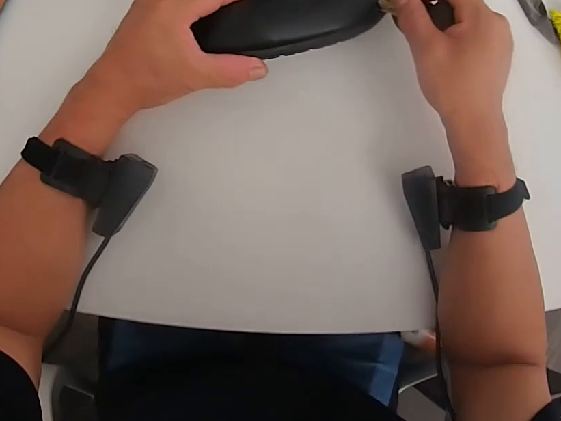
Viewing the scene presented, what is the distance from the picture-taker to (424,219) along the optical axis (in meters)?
0.349

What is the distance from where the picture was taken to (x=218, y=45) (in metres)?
0.298

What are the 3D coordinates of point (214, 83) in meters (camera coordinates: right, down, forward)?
(-0.050, -0.095, 0.304)

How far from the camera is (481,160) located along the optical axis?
289mm

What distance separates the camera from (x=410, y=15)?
27.9 centimetres

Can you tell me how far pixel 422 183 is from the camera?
0.335 meters

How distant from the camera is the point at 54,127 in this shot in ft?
0.931

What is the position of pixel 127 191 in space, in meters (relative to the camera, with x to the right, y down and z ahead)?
(-0.121, -0.013, 0.319)

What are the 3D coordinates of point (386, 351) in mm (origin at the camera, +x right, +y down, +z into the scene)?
(132, 180, 494)

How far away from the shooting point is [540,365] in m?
0.306

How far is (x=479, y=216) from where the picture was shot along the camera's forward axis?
310 mm

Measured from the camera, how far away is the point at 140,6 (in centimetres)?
28.4

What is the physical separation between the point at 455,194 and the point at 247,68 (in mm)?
196
